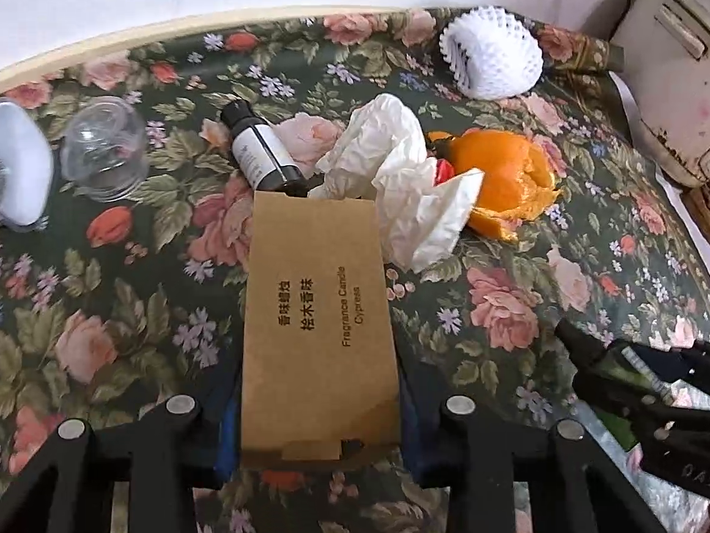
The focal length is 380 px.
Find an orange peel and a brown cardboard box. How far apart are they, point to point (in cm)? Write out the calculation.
Orange peel: at (505, 182), depth ≈ 18.8 cm
Brown cardboard box: at (318, 329), depth ≈ 8.7 cm
Gap across the image ≈ 11.5 cm
Depth gap = 18.8 - 8.7 = 10.1 cm
Distance = sqrt(gap across the image^2 + depth gap^2) = sqrt(11.5^2 + 10.1^2) = 15.3 cm
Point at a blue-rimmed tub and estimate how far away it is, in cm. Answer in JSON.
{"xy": [0, 173], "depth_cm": 14.6}
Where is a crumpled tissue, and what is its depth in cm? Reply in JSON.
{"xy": [401, 176], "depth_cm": 15.9}
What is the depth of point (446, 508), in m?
0.14
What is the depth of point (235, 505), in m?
0.13
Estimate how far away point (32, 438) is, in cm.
12.2
